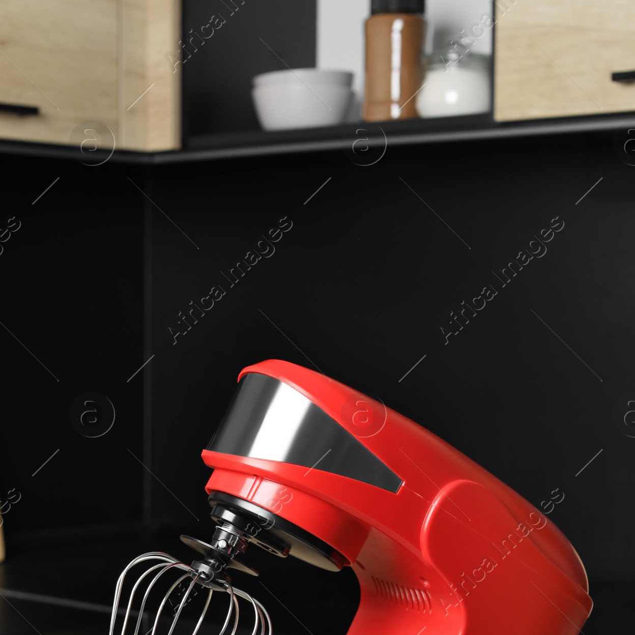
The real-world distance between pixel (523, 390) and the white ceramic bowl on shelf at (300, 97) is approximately 0.48 meters.
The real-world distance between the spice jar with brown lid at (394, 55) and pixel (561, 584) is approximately 1.24 meters.
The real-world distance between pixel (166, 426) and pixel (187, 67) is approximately 0.60 meters.
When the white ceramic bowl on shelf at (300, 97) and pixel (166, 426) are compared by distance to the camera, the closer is the white ceramic bowl on shelf at (300, 97).
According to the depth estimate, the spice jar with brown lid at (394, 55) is 2.46 meters from the camera.
